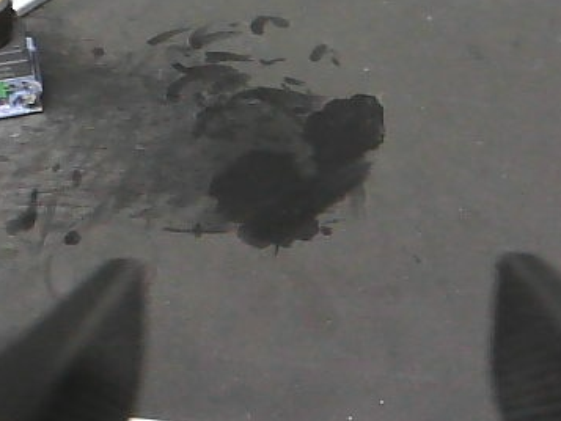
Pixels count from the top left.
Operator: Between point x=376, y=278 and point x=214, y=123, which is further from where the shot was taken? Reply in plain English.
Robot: Comparing point x=376, y=278 and point x=214, y=123, the more distant object is point x=214, y=123.
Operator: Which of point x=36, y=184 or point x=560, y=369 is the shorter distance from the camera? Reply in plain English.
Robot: Measured from the camera, the closer of point x=36, y=184 and point x=560, y=369 is point x=560, y=369.
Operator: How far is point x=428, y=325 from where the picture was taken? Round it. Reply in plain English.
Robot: The distance from the camera to point x=428, y=325 comes out to 0.31 meters.
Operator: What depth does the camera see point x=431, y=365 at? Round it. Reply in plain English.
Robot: From the lens, point x=431, y=365 is about 0.30 meters away.
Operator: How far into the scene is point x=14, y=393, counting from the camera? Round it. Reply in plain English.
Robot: The image puts point x=14, y=393 at a depth of 0.08 meters.
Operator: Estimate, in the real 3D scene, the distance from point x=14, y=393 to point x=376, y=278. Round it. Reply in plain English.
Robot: A string stretched from point x=14, y=393 to point x=376, y=278 would measure 0.25 meters.
